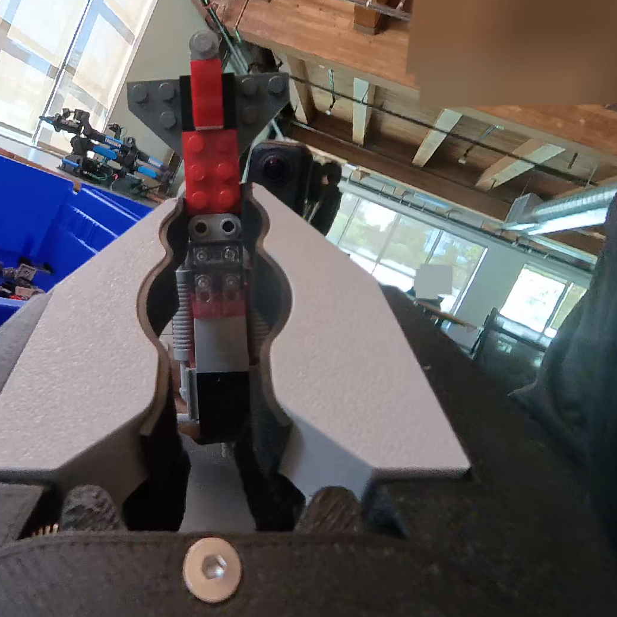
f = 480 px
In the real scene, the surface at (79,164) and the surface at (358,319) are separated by 242 centimetres, point to point.
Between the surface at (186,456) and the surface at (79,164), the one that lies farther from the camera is the surface at (79,164).
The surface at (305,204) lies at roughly 34 centimetres from the camera.
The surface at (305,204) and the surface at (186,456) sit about 18 centimetres from each other.
